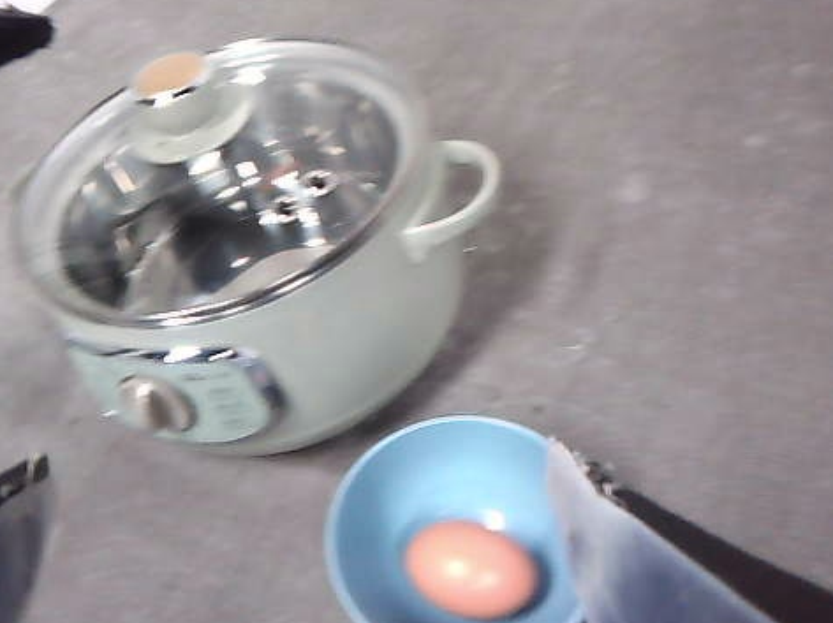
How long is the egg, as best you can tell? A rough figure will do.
2 inches
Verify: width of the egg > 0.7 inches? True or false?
True
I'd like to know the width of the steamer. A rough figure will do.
9 inches
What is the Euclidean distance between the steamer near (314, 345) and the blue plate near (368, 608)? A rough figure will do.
5 inches
